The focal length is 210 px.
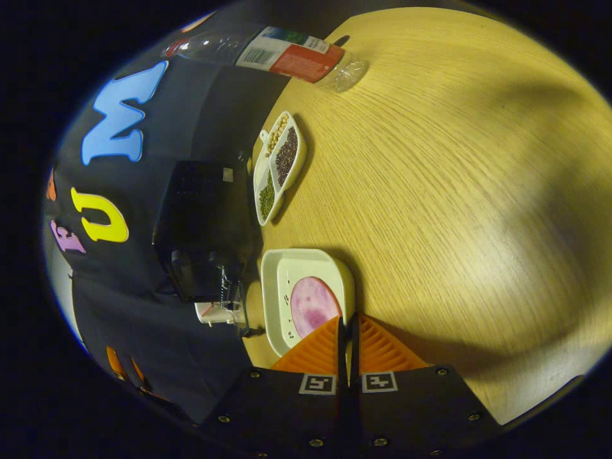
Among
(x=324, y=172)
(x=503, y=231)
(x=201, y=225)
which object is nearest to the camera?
(x=503, y=231)

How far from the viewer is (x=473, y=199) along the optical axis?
0.07 meters

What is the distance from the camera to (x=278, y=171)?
258 mm

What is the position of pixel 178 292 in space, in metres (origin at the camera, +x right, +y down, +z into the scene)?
(-0.323, 0.167, 0.411)

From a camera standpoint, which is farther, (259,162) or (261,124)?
(261,124)

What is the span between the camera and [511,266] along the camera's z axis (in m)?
0.05

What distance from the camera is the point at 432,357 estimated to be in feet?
0.26

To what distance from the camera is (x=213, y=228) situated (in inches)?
12.48

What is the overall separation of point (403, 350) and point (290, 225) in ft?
0.65

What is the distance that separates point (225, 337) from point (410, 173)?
4.925 ft

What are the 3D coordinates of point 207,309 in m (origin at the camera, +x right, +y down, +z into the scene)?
(-0.361, 0.307, 0.610)

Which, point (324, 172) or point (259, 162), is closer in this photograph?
point (324, 172)

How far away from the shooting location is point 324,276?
165 millimetres

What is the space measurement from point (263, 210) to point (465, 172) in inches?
10.49

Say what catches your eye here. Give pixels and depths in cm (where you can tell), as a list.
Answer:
- white square plate (284, 280): 23.5 cm
- plastic bottle (284, 55)
- wooden table (458, 191): 8.0 cm
- oven (203, 217): 32.1 cm

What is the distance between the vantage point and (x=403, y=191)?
11.1 centimetres

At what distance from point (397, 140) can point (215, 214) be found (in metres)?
0.31

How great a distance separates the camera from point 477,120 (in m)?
0.06
